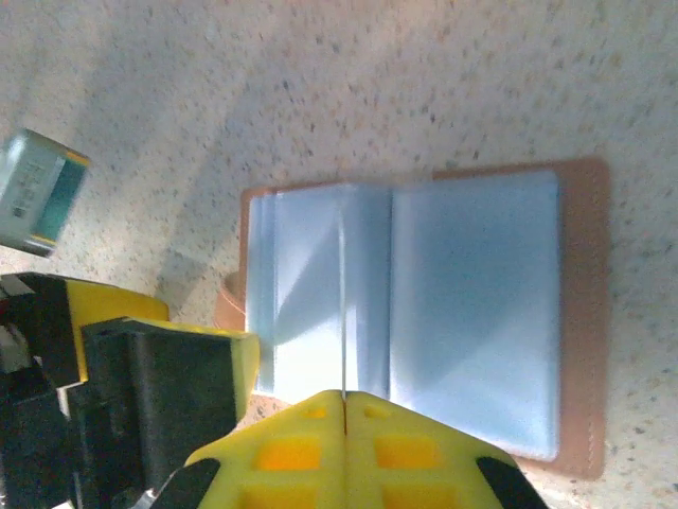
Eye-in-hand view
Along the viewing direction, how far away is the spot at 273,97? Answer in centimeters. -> 21.2
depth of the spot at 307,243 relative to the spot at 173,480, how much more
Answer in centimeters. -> 12.8
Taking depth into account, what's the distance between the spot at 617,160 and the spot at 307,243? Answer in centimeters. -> 12.0
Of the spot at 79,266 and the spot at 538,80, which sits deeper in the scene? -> spot at 79,266
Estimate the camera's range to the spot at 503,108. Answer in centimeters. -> 15.3
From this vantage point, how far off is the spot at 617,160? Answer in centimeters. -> 13.5
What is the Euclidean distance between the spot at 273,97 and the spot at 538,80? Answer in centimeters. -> 12.5
